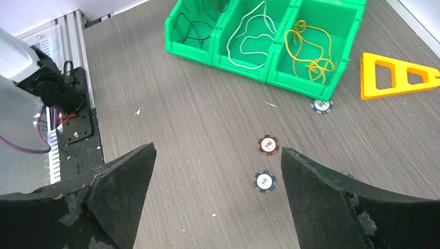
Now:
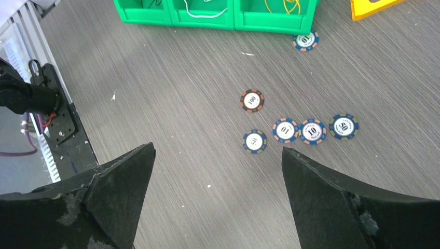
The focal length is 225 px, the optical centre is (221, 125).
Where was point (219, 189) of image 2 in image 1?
[223, 219]
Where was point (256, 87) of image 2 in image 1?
[273, 134]
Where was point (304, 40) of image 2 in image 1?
[321, 105]
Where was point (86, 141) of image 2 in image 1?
[98, 147]
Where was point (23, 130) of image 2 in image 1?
[35, 123]
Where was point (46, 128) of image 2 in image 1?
[60, 125]
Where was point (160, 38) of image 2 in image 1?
[195, 72]
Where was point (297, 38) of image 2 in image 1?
[314, 101]
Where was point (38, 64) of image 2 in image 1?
[72, 65]
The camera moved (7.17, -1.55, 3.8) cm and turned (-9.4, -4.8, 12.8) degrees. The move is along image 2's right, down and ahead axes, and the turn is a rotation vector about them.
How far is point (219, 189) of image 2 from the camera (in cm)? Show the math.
In image 1: (223, 219)
Lens distortion: small
With the camera's turn undone = (223, 219) rotated by (9.4, 4.8, -12.8) degrees = (257, 174)
Parallax in x = 257 − 219 = 38 px
Pixels from centre = 257 − 221 = 36 px
Depth = (focal length × move right − pixels from centre × move ahead) ÷ parallax = (225 × 7.17 − 36 × 3.8) ÷ 38 = (1613.25 − 136.8) ÷ 38 = 1476.45 ÷ 38 = 38.9 cm
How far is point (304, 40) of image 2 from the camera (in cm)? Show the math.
In image 1: (321, 105)
Lens distortion: small
With the camera's turn undone = (321, 105) rotated by (9.4, 4.8, -12.8) degrees = (337, 39)
Parallax in x = 337 − 304 = 33 px
Pixels from centre = 337 − 221 = 116 px
Depth = (focal length × move right − pixels from centre × move ahead) ÷ parallax = (225 × 7.17 − 116 × 3.8) ÷ 33 = (1613.25 − 440.8) ÷ 33 = 1172.45 ÷ 33 = 35.5 cm
